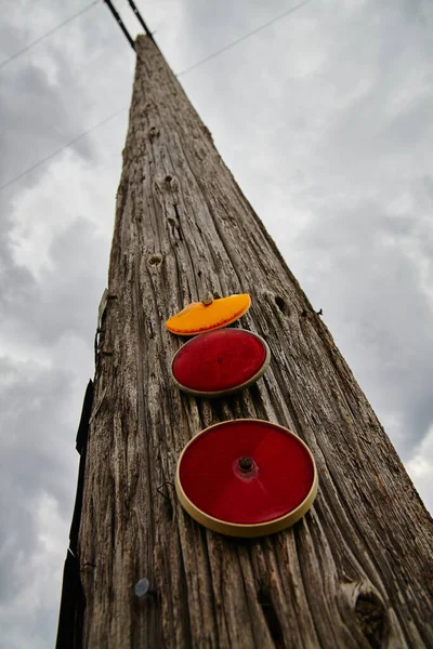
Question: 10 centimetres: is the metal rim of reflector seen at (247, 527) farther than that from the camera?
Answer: Yep

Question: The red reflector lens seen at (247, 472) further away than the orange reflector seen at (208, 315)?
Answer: Nope

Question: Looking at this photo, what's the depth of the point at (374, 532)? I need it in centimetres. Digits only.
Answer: 25.7

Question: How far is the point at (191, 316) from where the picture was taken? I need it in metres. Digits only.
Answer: 0.391

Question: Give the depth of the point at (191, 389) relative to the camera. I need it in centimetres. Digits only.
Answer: 32.2

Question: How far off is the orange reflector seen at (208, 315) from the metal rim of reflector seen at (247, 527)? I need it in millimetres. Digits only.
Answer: 195

